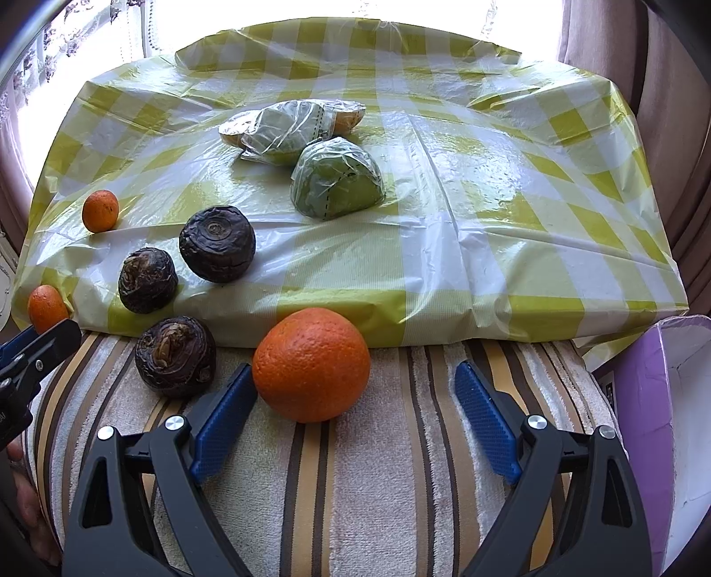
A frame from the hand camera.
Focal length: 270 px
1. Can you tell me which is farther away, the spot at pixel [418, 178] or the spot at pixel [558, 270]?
The spot at pixel [418, 178].
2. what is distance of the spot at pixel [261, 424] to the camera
90 mm.
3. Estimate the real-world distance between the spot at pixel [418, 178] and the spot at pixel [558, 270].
118 mm.
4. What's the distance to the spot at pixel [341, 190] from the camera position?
143 mm.
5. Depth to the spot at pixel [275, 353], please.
88 mm.
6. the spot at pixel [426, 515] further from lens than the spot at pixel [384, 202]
No.
